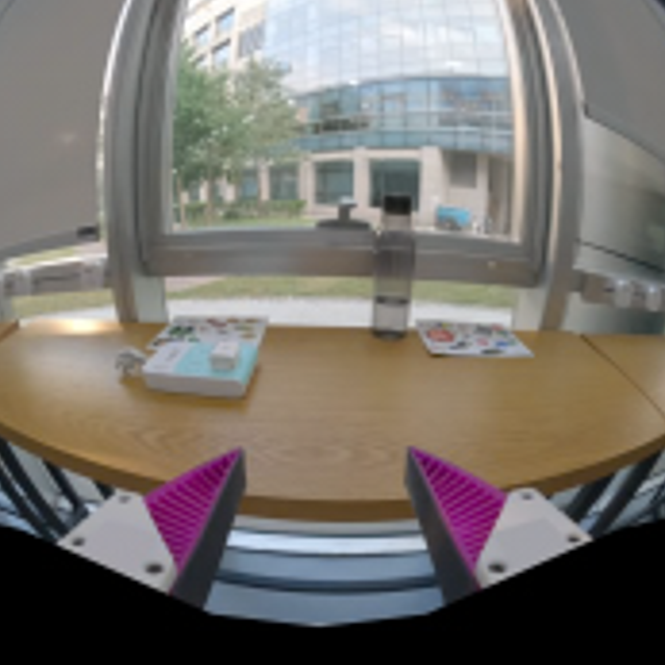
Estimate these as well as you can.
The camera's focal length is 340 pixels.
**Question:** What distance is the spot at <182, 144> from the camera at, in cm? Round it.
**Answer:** around 62 cm

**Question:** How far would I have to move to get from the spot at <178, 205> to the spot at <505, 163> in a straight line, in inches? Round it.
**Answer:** around 30 in

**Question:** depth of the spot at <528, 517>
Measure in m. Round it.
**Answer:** around 0.08 m

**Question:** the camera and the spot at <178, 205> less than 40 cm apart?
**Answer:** no

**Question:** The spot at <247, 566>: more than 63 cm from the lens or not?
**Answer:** yes

